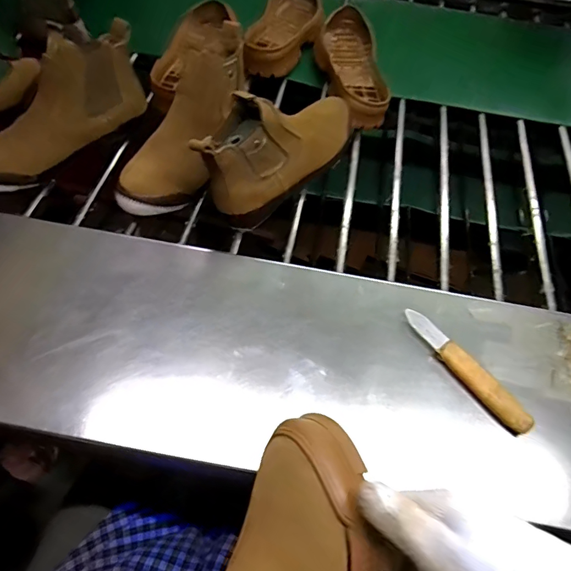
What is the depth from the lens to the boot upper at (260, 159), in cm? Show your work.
Opposite edges: (214, 205), (343, 99)
Real span across the view ≈ 22.3 cm
Span in pixels = √((343 - 214)² + (205 - 99)²) = 167 px
Focal length ≈ 430 px
Depth = focal length × real span / span in pixels = 430 × 22.3 / 167 = 57.4 cm
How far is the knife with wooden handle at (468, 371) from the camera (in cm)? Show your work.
Opposite edges: (406, 308), (529, 431)
Real span across the view ≈ 18.6 cm
Span in pixels = √((529 - 406)² + (431 - 308)²) = 174 px
Depth = focal length × real span / span in pixels = 430 × 18.6 / 174 = 46.0 cm
